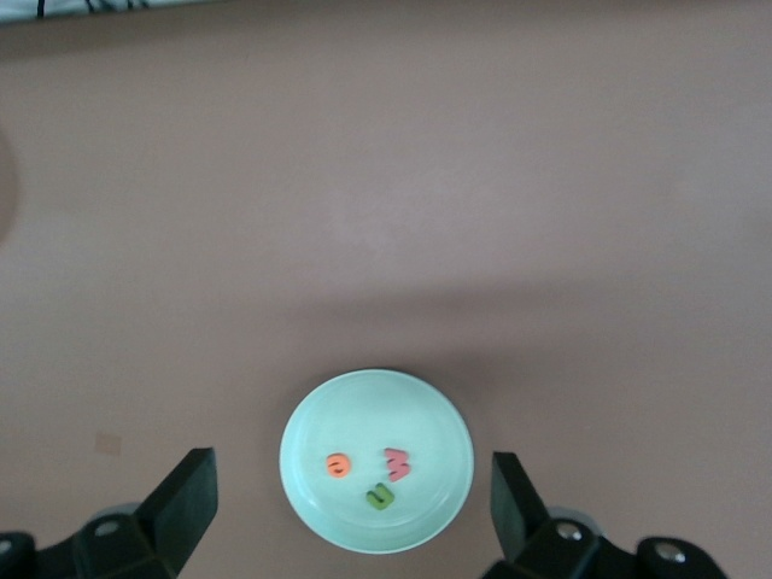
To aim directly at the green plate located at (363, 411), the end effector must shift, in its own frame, down.
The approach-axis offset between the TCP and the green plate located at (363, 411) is 321 mm.
